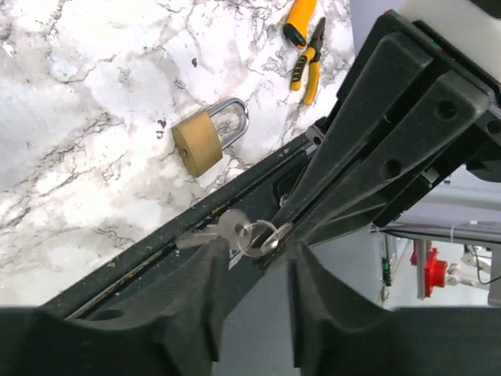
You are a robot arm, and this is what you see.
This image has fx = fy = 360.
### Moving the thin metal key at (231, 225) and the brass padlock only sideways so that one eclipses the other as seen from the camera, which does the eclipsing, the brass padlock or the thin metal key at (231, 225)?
the thin metal key

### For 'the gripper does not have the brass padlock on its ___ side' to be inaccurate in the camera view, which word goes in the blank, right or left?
left

